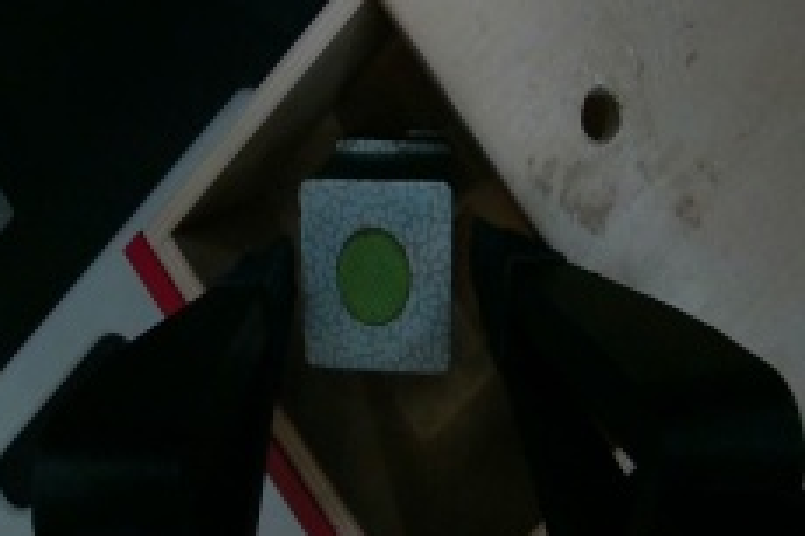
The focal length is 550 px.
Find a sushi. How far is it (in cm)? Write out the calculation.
Position in the image: (376, 275)
Endpoints: (302, 255), (449, 255)
Span in the image = 449 - 302 = 147 px
Real span ≈ 3.6 cm
Distance = focal length · real span / span in the image = 550 · 3.6 / 147 = 13.5 cm
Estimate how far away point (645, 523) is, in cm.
7.5
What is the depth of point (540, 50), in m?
0.117
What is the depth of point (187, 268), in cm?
13.8
